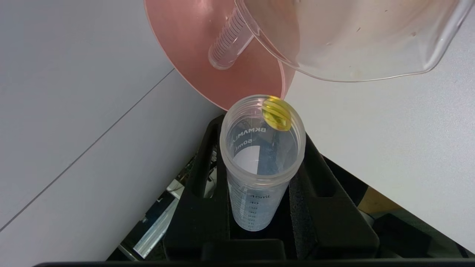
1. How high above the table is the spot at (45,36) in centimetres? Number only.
15
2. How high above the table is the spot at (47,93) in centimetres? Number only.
19
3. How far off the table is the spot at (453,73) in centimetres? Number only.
0
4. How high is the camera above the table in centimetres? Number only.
19
